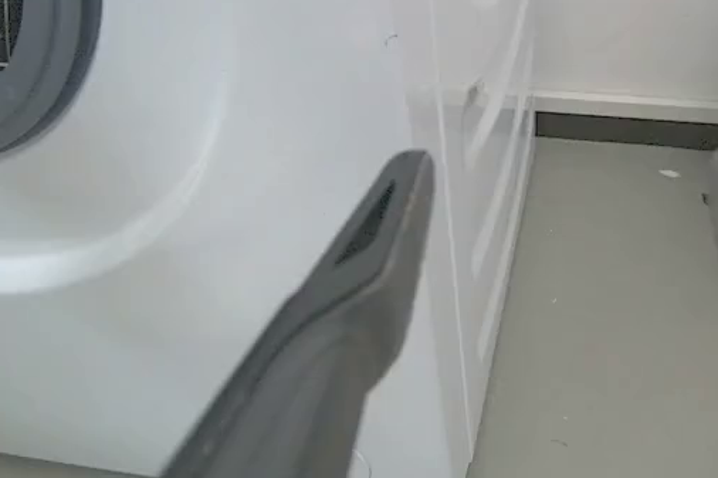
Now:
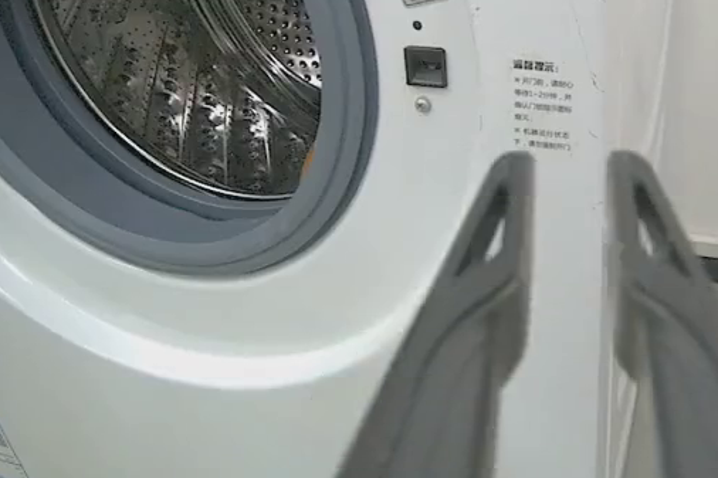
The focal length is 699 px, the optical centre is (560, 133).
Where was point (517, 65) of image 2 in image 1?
out of view
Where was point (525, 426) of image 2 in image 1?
hidden
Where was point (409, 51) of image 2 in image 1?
out of view
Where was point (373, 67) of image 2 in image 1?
out of view
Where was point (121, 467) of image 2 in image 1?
out of view
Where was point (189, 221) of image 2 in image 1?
out of view
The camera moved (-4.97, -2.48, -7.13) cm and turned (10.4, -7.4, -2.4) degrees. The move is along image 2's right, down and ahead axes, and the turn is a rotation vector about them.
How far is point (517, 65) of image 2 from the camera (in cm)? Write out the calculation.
Match in image 1: out of view, so can't triangulate
Estimated depth: about 33.7 cm
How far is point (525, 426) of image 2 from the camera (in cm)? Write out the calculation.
Match in image 1: hidden, so can't triangulate
Estimated depth: about 43.9 cm
